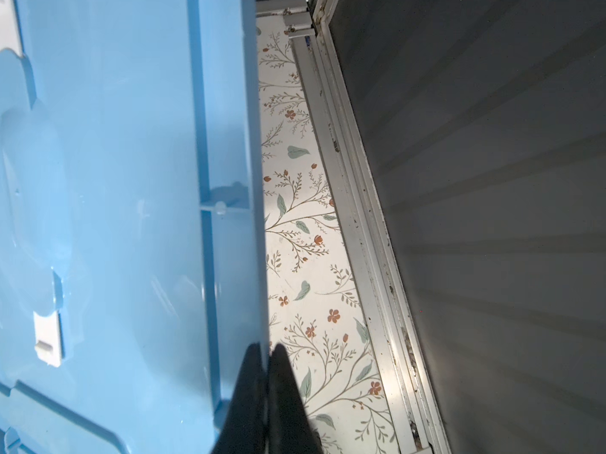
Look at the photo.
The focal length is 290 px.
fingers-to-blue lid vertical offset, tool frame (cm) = up 4.9
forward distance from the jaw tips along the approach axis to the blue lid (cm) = 4.7
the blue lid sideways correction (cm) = left 7.5
